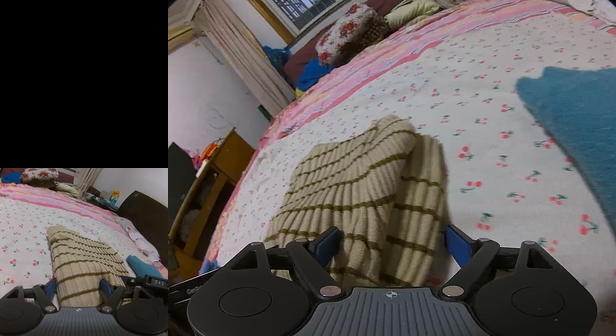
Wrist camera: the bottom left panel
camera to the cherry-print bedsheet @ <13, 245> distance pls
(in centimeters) 17.4 cm
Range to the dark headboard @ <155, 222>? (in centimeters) 93.7 cm
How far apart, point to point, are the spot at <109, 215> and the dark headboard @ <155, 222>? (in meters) 0.626 m
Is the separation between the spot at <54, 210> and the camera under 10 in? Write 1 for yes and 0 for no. 0
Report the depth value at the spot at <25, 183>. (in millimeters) 973 mm
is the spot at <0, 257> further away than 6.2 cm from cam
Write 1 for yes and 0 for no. 1
